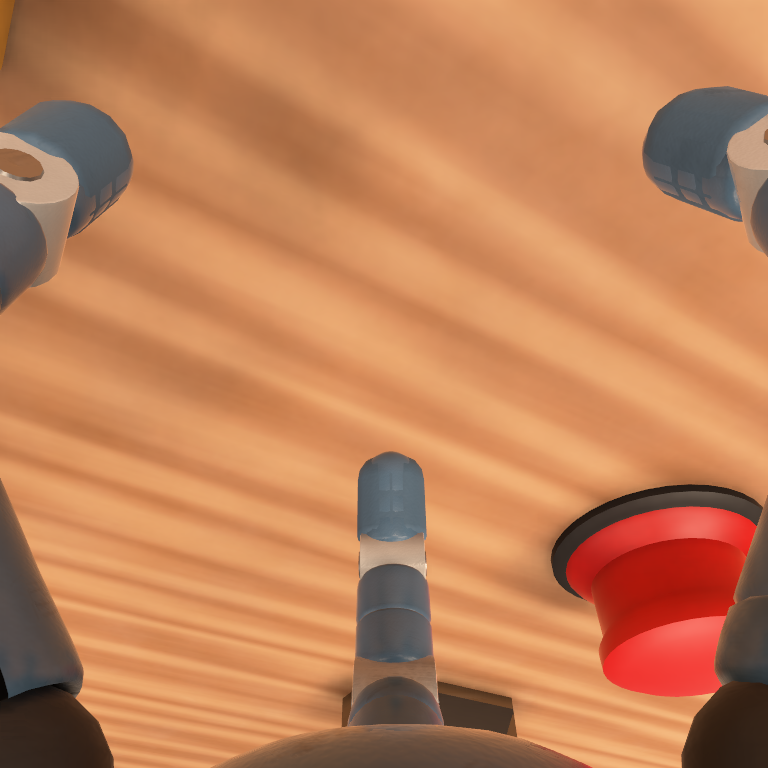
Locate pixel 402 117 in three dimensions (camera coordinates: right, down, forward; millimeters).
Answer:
(5, -76, 182)

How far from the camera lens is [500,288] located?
0.730 feet

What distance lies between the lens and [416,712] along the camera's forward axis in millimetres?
121

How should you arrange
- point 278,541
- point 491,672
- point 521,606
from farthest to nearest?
point 491,672, point 521,606, point 278,541

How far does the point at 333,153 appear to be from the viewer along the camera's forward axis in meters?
0.189

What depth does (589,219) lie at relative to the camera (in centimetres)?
20.4

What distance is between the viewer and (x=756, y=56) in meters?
0.171

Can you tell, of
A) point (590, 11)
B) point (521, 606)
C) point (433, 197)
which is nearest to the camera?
point (590, 11)

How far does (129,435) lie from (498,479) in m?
0.165

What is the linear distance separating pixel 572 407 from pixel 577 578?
0.116m

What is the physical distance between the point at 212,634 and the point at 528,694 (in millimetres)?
236

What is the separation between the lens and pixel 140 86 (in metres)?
0.176

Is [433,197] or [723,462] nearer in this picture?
[433,197]

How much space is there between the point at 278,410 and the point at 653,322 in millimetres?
148

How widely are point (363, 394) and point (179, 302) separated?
0.258 feet

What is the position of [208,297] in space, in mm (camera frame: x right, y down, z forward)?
(-61, -30, 224)

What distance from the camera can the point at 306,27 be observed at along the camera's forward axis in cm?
16.6

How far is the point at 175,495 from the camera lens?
303 millimetres

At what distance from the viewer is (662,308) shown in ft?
0.751

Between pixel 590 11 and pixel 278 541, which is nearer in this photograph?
pixel 590 11

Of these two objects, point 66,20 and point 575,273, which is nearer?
point 66,20

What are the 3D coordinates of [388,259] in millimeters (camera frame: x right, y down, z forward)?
(2, -42, 214)

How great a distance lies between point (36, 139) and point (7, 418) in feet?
0.680
